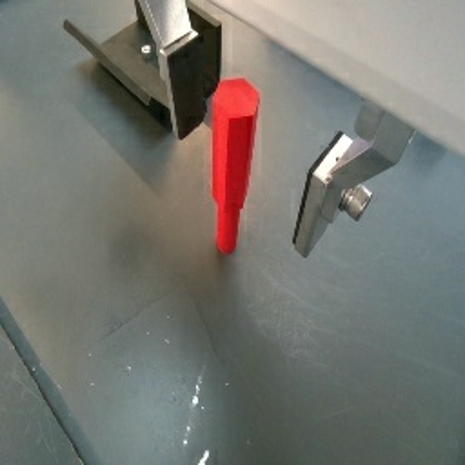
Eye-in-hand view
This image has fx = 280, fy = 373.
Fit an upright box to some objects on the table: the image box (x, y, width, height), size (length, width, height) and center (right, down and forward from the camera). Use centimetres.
red hexagonal peg: [213, 78, 47, 176]; [2.1, 1.8, 10.0]; [-0.1, -2.0, 17.2] cm

